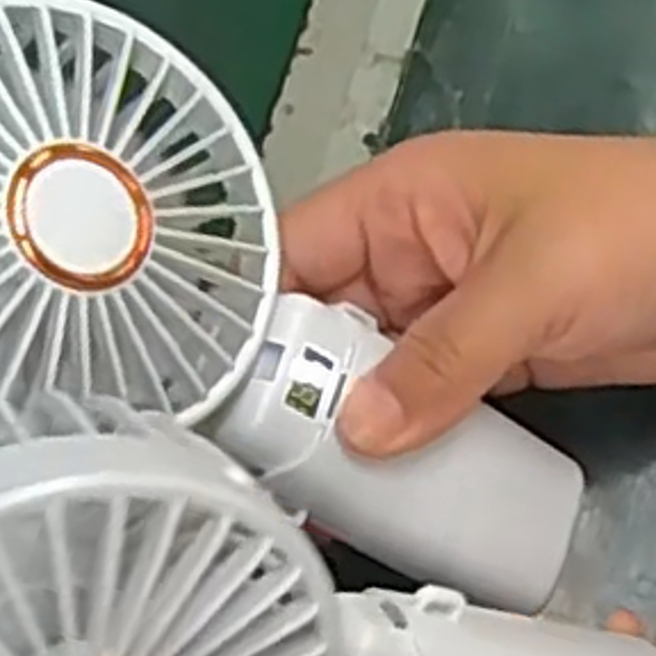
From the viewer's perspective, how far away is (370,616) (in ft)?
0.831

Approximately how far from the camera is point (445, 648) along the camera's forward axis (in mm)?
255

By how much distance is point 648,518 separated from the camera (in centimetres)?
36.1

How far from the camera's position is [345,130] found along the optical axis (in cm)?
41.5

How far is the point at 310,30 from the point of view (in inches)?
16.83

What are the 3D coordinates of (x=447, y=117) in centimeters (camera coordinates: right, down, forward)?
(3.5, -6.1, 40.4)

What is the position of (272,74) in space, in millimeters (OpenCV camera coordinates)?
(-17, -81, 452)

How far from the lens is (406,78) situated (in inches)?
16.21

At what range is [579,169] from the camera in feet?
0.967

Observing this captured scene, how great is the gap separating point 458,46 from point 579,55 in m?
0.036

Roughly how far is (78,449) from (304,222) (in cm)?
12.1

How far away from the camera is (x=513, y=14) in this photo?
0.413 metres

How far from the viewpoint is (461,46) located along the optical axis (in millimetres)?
411

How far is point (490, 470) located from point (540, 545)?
2.2 cm

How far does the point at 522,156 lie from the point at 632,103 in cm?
11.6

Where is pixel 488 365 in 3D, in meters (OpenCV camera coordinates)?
(0.033, 0.008, 0.282)

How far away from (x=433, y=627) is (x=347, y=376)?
0.065 metres
